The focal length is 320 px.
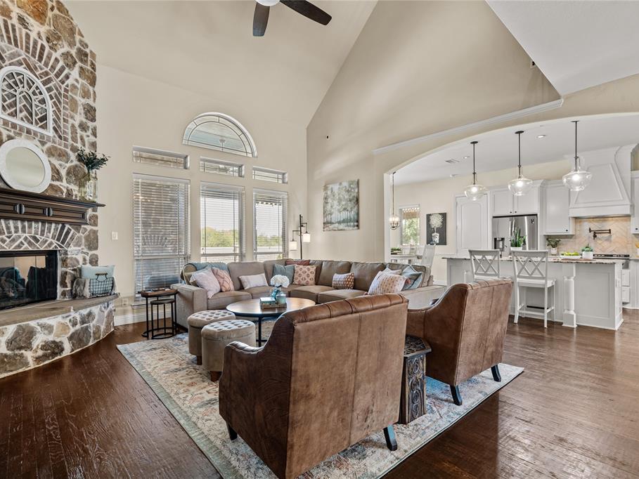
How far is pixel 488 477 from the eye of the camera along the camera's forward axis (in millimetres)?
1659

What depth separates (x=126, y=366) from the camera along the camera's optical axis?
334cm

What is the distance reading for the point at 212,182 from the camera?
6.09 m

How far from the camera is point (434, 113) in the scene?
5148mm

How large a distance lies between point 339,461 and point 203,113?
5958mm

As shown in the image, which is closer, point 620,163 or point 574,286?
point 574,286

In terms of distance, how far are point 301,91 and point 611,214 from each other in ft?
21.8

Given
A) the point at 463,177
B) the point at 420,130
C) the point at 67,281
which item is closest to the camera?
the point at 67,281

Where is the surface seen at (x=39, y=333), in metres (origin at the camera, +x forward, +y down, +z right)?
(3.44, 0.97, -2.89)

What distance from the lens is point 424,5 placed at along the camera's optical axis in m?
5.17

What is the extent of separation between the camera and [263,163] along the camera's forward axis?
6.77 metres

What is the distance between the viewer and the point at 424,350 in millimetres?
2216

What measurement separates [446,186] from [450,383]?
7304mm

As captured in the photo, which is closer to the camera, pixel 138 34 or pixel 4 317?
pixel 4 317

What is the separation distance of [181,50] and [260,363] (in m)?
5.65

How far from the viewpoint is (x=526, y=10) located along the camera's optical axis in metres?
2.54

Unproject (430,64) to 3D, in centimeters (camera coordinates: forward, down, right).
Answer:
(522, -289, 184)

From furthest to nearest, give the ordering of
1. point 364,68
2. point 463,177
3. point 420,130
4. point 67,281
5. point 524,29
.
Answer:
point 463,177 > point 364,68 > point 420,130 > point 67,281 > point 524,29

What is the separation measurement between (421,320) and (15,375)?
383 centimetres

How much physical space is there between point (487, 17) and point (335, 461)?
18.6 feet

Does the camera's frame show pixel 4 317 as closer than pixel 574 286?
Yes

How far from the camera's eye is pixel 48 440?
2.10 m

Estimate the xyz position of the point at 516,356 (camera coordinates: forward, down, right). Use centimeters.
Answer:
(344, 128, 216)
